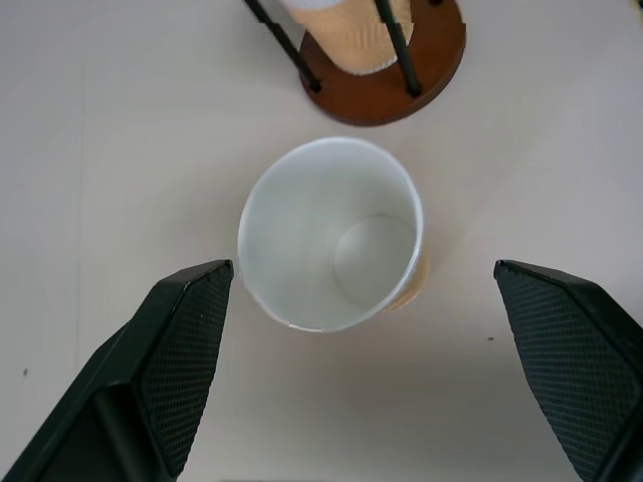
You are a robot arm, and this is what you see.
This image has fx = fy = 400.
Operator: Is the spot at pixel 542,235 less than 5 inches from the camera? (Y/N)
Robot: N.
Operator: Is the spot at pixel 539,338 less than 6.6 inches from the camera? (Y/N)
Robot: Y.
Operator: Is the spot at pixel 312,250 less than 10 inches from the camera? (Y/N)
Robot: Y.
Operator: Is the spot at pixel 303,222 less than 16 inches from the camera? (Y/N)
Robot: Y.
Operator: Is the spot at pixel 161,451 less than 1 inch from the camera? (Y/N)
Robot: N.
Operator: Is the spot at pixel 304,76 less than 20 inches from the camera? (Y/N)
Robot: Y.
